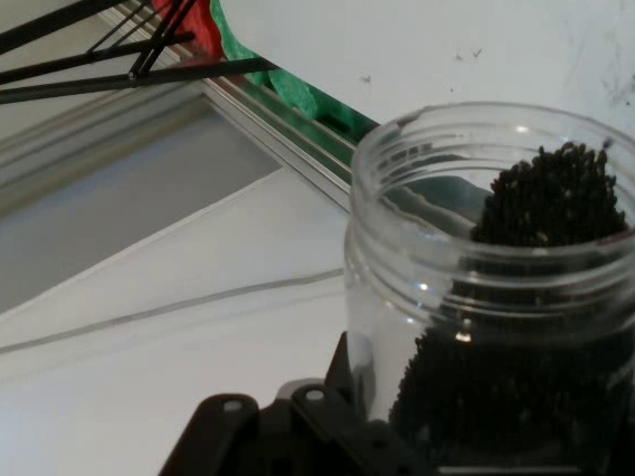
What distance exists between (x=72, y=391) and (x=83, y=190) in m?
0.378

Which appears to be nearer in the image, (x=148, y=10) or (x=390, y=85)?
(x=390, y=85)

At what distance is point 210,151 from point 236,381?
0.441 metres

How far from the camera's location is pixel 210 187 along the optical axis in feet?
3.065

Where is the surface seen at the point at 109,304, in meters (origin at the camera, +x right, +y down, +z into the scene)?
(-0.242, 0.077, 0.792)

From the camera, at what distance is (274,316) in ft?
2.368

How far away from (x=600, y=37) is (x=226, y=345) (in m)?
0.489

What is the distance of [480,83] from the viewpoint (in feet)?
1.413

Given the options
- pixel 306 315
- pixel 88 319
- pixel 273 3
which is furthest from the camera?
pixel 88 319

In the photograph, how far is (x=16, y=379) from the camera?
731 mm

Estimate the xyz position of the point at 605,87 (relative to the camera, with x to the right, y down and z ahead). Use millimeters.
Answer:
(146, -76, 344)

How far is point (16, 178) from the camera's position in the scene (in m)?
1.016

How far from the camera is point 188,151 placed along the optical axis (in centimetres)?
101.9

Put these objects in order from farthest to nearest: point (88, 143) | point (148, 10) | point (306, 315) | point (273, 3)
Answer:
point (148, 10) > point (88, 143) > point (306, 315) > point (273, 3)

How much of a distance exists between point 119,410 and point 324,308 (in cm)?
22.8

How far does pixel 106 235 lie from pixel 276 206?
22.9 centimetres

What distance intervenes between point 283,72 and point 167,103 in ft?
1.011

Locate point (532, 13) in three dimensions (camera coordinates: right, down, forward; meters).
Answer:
(0.114, -0.119, 0.361)

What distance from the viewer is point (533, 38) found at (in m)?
0.370

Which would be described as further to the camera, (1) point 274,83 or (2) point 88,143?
(2) point 88,143

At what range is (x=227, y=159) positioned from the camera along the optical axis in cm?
98.0

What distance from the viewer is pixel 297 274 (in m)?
0.762
